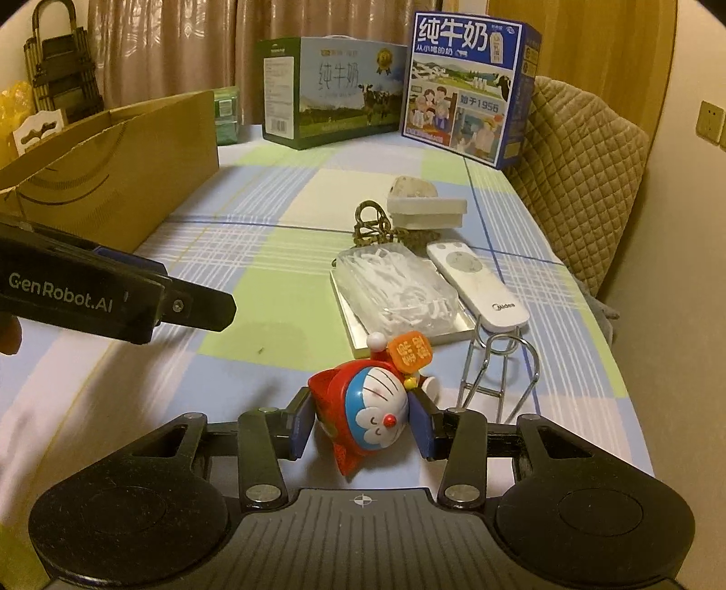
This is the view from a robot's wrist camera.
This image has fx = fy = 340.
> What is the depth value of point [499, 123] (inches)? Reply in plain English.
Point [499, 123] has a depth from the camera of 18.8 inches.
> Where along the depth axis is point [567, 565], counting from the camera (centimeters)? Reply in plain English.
From the lens, point [567, 565] is about 3.4 centimeters away.
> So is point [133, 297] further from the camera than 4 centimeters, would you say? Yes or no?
yes
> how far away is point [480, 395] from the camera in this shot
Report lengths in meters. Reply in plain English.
In camera coordinates, point [480, 395] has a depth of 0.197 meters.
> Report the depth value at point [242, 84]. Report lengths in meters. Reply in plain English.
Seen from the camera, point [242, 84] lies at a depth of 1.180 meters.
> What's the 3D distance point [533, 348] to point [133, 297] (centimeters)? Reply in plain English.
The direct distance between point [533, 348] and point [133, 297] works out to 23.9 centimeters.
